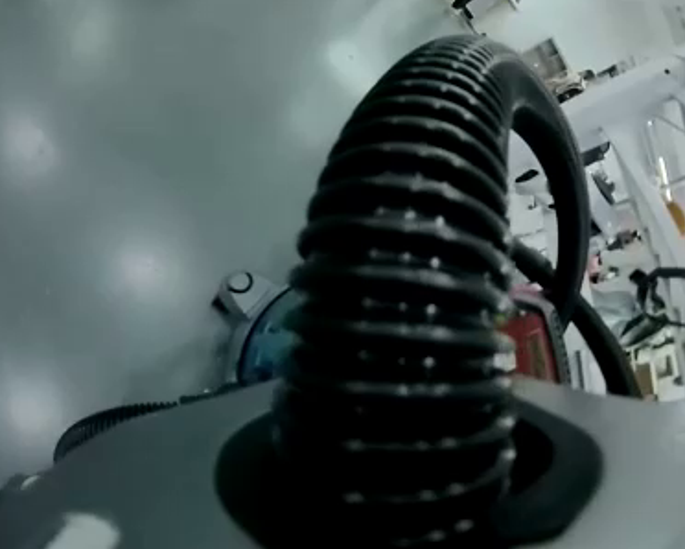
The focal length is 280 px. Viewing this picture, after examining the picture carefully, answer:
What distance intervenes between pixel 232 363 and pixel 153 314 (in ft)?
0.503

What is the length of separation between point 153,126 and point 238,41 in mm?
376

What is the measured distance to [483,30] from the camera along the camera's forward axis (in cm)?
282.6

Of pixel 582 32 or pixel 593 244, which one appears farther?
pixel 582 32

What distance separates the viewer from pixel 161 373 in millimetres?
427

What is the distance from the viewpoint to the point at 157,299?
44.5cm

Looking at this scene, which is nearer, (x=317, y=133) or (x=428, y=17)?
(x=317, y=133)

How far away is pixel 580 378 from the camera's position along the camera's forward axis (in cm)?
54.6

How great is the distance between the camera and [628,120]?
0.803 metres

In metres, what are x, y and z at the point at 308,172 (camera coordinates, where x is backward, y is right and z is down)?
(-0.671, -0.091, -0.253)

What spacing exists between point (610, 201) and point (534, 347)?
3.999ft

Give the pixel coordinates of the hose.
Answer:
[418, 290]

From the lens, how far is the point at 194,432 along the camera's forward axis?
0.280 ft

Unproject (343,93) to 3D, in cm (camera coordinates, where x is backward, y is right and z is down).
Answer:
(-81.2, -1.8, -60.3)

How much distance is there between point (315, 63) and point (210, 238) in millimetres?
682

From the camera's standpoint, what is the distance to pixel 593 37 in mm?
2131

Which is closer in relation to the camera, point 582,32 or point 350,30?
point 350,30

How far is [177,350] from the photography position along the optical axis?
45.0 centimetres
